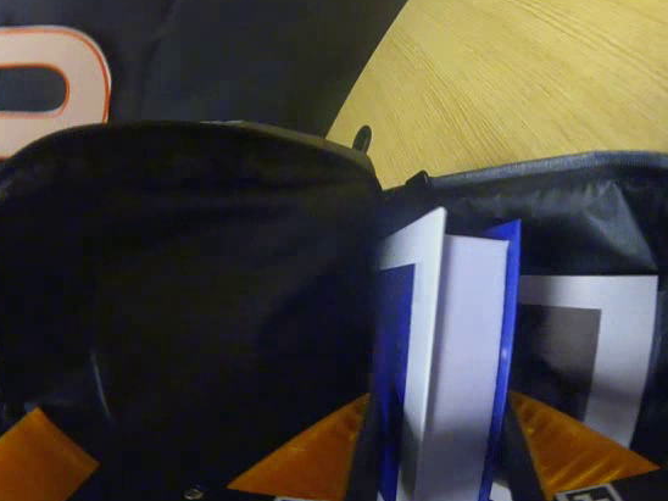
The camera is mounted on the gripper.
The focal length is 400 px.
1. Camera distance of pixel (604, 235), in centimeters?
16 centimeters
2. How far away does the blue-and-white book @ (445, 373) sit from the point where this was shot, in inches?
5 inches
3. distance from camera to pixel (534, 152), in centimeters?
25 centimeters
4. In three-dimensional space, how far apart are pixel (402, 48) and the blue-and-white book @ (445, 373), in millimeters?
492 millimeters
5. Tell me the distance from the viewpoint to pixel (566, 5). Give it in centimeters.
21 centimeters
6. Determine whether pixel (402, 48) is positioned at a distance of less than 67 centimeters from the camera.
Yes
